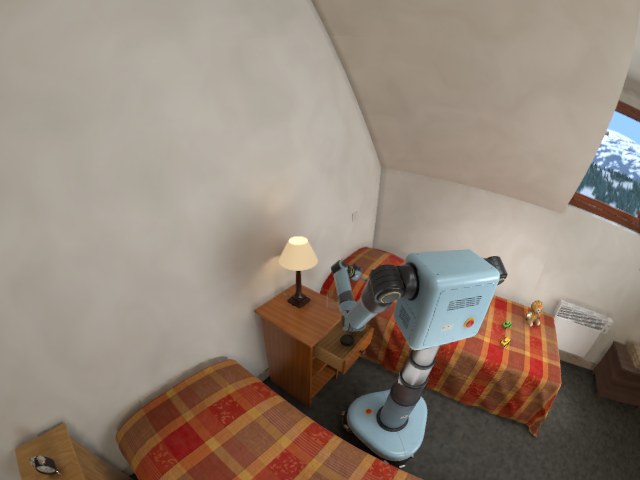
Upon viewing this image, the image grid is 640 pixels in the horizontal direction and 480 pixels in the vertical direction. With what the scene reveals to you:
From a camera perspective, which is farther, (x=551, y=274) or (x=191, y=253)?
(x=551, y=274)

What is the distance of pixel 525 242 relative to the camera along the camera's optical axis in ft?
5.593

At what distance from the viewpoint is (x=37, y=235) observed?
0.476 meters

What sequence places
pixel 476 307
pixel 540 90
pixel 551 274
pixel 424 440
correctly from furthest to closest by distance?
pixel 551 274 → pixel 424 440 → pixel 540 90 → pixel 476 307

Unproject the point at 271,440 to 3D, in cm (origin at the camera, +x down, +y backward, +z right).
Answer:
(86.7, -87.9, -21.0)

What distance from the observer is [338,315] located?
142.8cm

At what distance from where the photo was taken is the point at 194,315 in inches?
44.13

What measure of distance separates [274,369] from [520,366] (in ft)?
5.502

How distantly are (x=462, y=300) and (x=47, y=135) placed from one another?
55.57 inches

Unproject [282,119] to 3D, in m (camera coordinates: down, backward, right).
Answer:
(-0.616, -1.225, -0.192)

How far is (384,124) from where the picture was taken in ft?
5.900

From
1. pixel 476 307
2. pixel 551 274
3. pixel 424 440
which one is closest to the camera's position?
pixel 476 307

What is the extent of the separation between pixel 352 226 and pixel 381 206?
481 mm

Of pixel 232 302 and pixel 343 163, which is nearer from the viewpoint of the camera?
pixel 232 302

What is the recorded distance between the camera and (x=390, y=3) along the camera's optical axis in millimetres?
893

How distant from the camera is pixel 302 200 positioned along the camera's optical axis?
1553 millimetres

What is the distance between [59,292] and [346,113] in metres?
1.866

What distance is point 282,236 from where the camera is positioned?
150.0 centimetres

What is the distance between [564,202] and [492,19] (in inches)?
56.13

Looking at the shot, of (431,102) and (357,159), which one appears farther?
(357,159)

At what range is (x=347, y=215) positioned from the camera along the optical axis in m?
2.062

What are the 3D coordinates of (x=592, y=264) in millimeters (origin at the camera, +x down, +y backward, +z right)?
(206, -1316, 2290)

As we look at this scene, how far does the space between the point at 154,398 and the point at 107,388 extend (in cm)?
29.1
